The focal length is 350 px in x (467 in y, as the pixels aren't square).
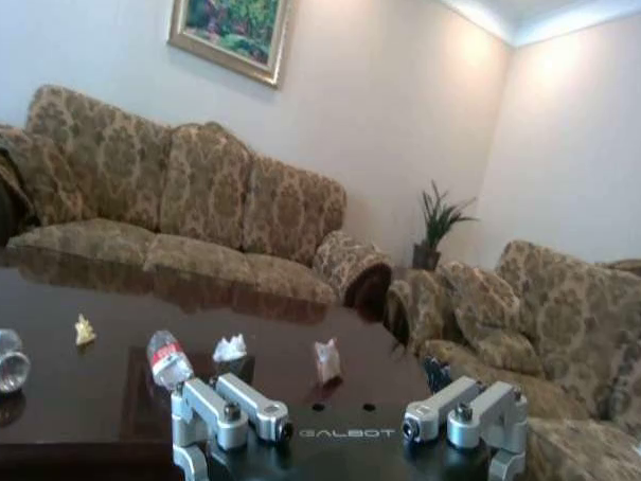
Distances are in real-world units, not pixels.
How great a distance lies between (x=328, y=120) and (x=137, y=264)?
177.0 cm

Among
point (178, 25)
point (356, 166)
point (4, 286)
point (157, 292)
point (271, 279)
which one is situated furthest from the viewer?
point (356, 166)

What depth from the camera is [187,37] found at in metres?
2.444

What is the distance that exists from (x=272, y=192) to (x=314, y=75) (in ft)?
2.805

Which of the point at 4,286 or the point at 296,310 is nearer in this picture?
the point at 4,286

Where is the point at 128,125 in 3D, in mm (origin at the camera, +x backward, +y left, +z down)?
(-2152, 1202, -540)

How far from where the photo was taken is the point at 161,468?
2.023ft

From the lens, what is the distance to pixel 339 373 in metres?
1.003

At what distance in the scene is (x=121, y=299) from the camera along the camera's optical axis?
107.9 cm

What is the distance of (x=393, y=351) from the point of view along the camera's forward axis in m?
1.363

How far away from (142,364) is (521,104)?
140.17 inches

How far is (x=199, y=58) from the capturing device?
2505 mm

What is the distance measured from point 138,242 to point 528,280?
7.297 feet

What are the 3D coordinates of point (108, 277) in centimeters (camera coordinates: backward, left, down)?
(-121.0, 75.3, 9.7)

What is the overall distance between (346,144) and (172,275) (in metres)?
1.931

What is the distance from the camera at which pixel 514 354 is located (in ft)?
5.634

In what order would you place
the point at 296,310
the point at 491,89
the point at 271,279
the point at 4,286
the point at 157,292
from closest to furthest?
the point at 4,286
the point at 157,292
the point at 296,310
the point at 271,279
the point at 491,89

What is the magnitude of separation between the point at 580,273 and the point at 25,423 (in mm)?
2201

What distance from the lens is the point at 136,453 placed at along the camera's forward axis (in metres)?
0.597

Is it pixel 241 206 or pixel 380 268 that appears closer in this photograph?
pixel 380 268

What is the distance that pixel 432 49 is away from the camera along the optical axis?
3.152 metres

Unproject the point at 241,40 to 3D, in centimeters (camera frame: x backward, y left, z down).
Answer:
(-257.0, 59.0, -111.0)

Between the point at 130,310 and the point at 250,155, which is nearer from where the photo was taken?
the point at 130,310
